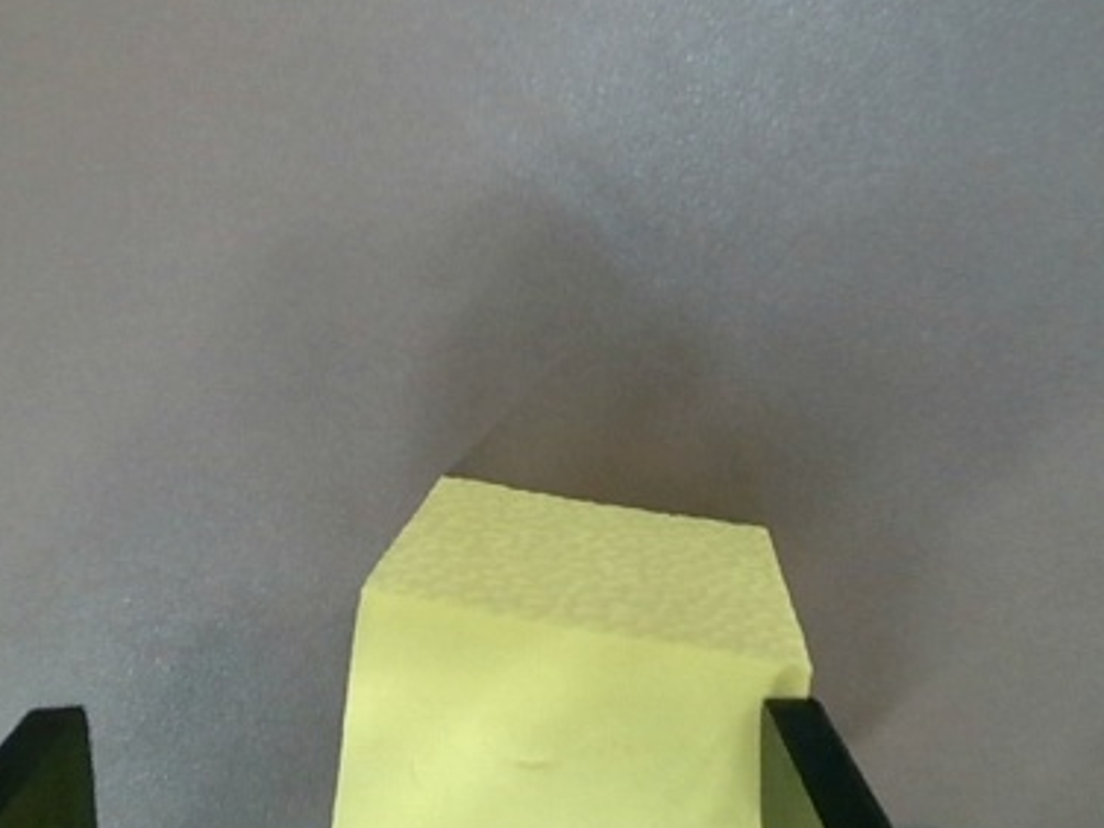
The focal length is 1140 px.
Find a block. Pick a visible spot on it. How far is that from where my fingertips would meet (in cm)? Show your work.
Where the fingertips would meet: pixel (428, 720), depth ≈ 16.4 cm
Block: pixel (571, 662), depth ≈ 14.9 cm
Ahead = object depth - fingertip depth = 14.9 - 16.4 = -1.5 cm
Right of the fingertips ≈ 2.0 cm
Down from the fingertips ≈ -1.3 cm
Straight-line distance = √(ahead² + right² + down²) = √((-1.5)² + 2.0² + (-1.3)²) = 2.8 cm
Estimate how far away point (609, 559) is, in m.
0.177
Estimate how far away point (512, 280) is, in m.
0.205
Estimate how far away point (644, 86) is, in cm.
19.9
